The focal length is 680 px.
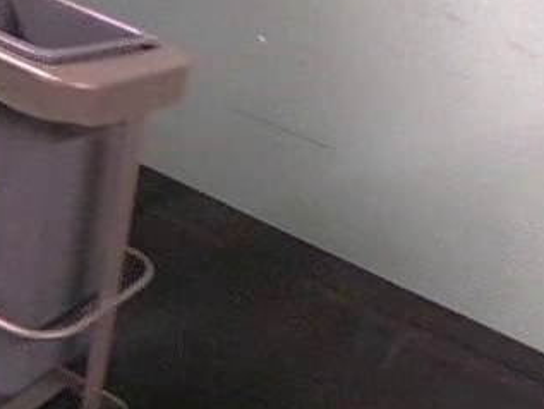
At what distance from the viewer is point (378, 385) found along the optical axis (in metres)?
0.36

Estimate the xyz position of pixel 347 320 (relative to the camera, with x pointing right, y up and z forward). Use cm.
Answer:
(4.6, -6.9, 40.4)

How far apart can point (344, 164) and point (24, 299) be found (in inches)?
23.76

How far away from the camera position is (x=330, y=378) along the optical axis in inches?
14.03

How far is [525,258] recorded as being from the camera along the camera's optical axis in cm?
74.2

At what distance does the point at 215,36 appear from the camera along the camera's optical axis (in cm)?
81.0

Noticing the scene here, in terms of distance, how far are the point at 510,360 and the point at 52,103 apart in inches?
12.90

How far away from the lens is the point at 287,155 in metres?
0.82

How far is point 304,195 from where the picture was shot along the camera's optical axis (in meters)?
0.83

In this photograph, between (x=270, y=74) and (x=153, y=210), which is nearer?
(x=153, y=210)

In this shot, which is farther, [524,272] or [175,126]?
[175,126]

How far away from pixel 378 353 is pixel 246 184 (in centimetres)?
50.0

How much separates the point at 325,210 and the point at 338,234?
1.36 inches

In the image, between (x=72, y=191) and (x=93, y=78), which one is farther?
(x=72, y=191)

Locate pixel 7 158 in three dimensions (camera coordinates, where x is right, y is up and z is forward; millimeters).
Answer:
(-74, 13, 198)

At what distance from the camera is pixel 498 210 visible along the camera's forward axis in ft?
2.42

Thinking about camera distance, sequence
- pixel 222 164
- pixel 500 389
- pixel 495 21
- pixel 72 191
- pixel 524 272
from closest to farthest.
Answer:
pixel 72 191 < pixel 500 389 < pixel 495 21 < pixel 524 272 < pixel 222 164

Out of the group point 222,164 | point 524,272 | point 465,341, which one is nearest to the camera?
point 465,341

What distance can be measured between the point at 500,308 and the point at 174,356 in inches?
21.13

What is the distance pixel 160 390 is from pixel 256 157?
541 mm

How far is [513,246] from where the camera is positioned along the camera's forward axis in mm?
743

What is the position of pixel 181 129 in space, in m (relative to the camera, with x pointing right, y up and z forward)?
(-0.114, 0.095, 0.875)

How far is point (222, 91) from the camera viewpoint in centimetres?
83.1
